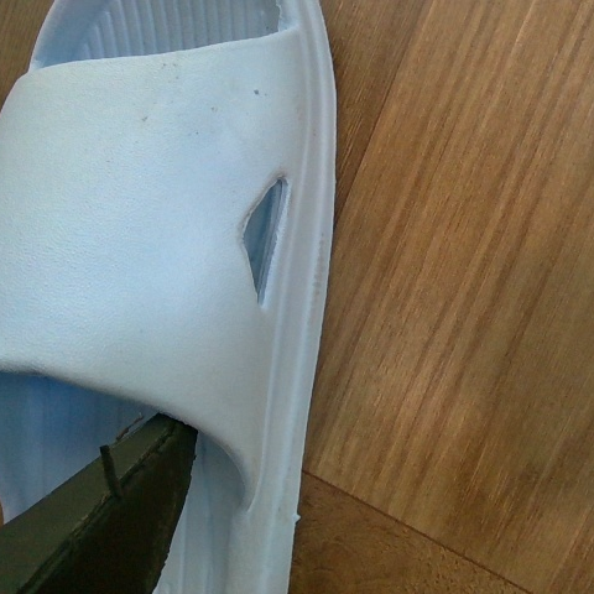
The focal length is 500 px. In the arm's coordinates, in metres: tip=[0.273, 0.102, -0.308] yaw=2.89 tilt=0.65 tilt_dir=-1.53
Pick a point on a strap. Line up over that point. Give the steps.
Strap: at (128, 248)
Spot straight below the gripper: (414, 399)
Offset right in the picture: about -0.046 m
Offset up in the picture: about 0.030 m
Picture right, in the arm's axes = (cos(yaw), sin(yaw)) = (cos(2.89), sin(2.89)) = (-0.969, 0.249)
Picture up, in the arm's axes = (-sin(yaw), cos(yaw)) = (-0.249, -0.969)
Move = offset right * picture right + offset up * picture up = -0.046 * (-0.969, 0.249) + 0.030 * (-0.249, -0.969) = (0.037, -0.041) m
Target = tip + move = (0.273, 0.102) + (0.037, -0.041) = (0.310, 0.061) m
Length of the move = sqrt(0.037^2 + (-0.041)^2) = 0.055 m
Lined up before moving (within 0.02 m)? 0.055 >= 0.02, so no
